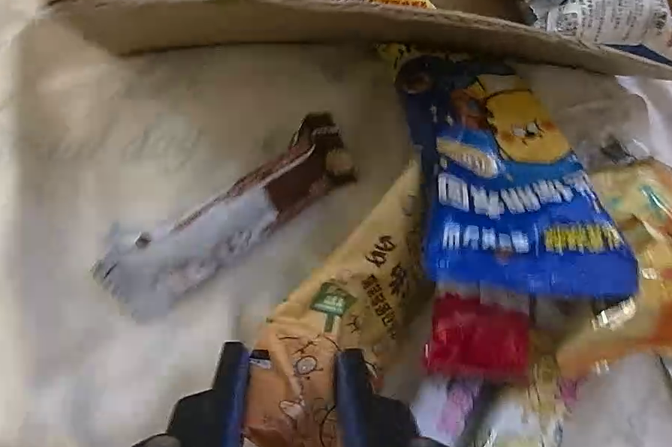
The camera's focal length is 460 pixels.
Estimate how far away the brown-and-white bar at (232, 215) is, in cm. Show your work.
Physical size ≈ 9.0 cm
Edge pixels: (106, 289), (347, 150)
Apparent size = √((347 − 106)² + (289 − 150)²) = 278 px
Distance = focal length × physical size / apparent size = 460 × 9.0 / 278 = 14.9 cm
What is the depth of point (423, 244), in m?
0.123
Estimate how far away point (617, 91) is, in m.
0.201
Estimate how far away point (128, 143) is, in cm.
14.9
